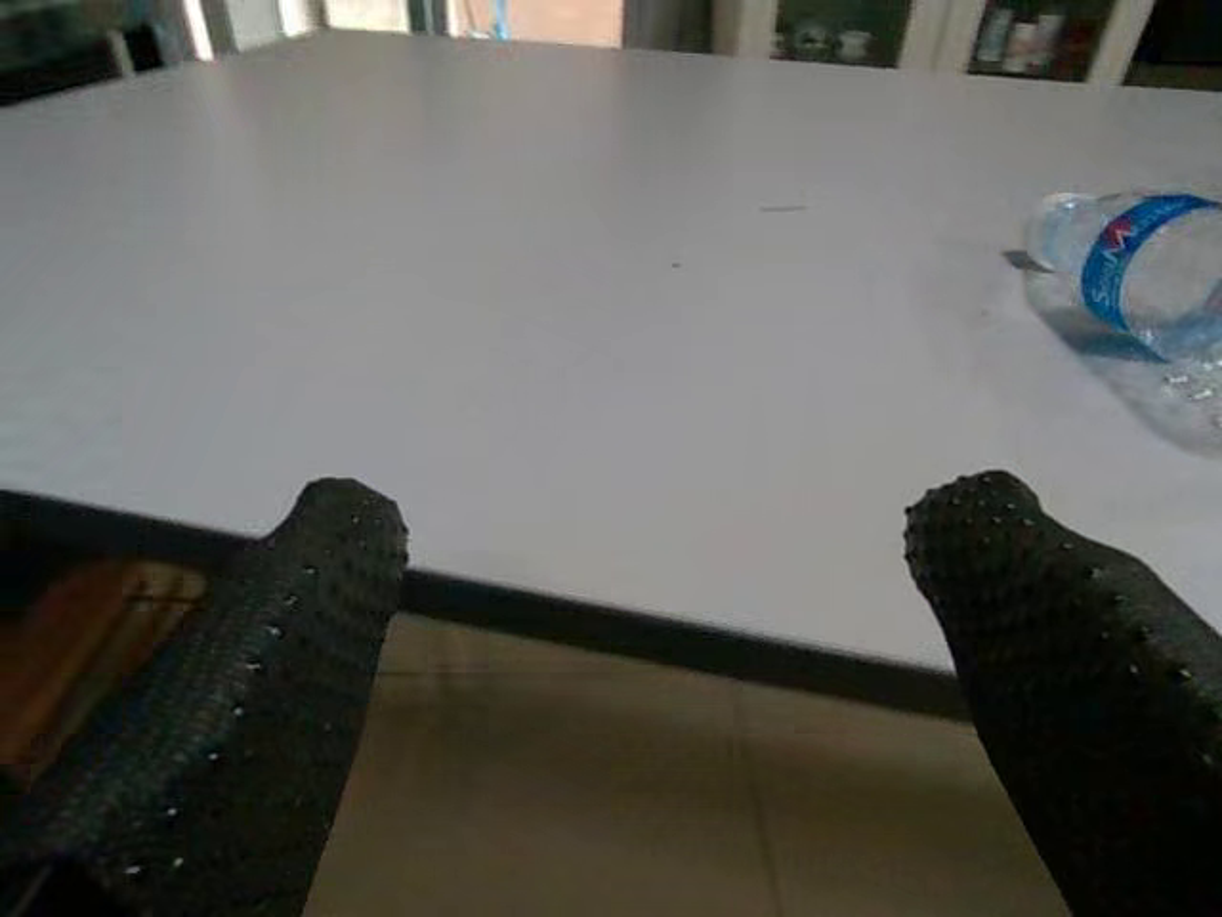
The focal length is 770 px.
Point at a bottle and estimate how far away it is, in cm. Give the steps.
Location: (1137, 277)
Edges: (1123, 193), (1123, 331)
Apparent span = 331 - 193 = 138 px
Actual span ≈ 5.8 cm
Depth = focal length × actual span / apparent span = 770 × 5.8 / 138 = 32.4 cm
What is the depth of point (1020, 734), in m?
0.080
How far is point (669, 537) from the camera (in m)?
0.232
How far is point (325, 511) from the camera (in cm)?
8.5
